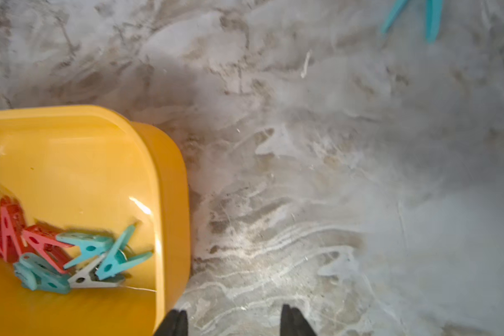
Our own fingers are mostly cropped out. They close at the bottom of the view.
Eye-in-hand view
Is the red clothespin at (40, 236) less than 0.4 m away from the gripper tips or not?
Yes
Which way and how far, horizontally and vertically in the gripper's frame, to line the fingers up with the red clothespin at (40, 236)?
Left 0.183 m, then down 0.087 m
